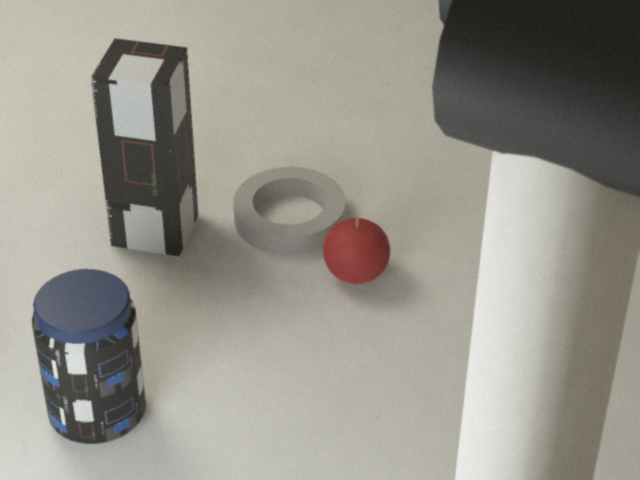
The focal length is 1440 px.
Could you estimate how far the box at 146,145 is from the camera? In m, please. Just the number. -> 1.36
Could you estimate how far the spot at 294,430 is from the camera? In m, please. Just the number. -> 1.27
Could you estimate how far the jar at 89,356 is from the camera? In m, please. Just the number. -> 1.18
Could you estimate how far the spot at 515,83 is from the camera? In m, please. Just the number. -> 0.57
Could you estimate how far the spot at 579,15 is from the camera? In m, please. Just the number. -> 0.56
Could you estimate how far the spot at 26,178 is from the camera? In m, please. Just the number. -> 1.55
